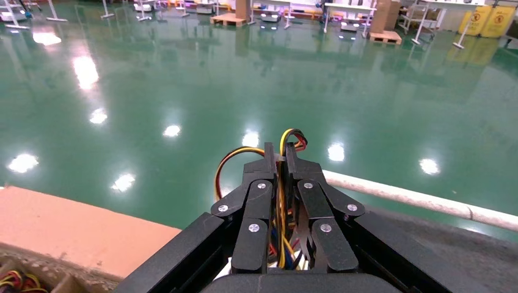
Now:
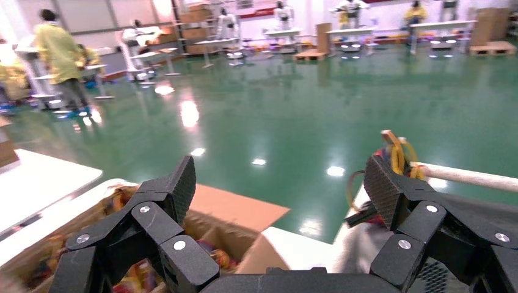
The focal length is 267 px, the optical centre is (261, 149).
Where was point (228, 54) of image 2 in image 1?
[135, 5]
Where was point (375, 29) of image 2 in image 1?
[293, 2]
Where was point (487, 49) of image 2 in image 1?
[382, 37]
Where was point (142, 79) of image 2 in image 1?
[8, 20]
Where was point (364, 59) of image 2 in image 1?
[282, 31]
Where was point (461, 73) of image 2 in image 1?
[362, 56]
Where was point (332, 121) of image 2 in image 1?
[247, 94]
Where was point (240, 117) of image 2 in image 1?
[147, 83]
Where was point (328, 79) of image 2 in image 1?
[246, 47]
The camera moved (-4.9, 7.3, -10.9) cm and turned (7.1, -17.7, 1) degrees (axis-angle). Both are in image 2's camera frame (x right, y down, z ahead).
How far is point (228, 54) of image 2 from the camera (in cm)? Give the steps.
Match in image 1: (135, 5)
Lens distortion: small
Corrected for the turn = (135, 5) rotated by (-7.1, 17.7, -1) degrees = (228, 57)
Shift in y = 57 - 54 = 3 px, too small to triangulate
Depth by eye: about 825.7 cm
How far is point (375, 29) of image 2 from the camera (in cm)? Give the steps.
Match in image 1: (293, 2)
Lens distortion: small
Corrected for the turn = (293, 2) rotated by (-7.1, 17.7, -1) degrees = (376, 31)
Shift in y = 31 - 29 = 2 px, too small to triangulate
Depth by eye: about 680.7 cm
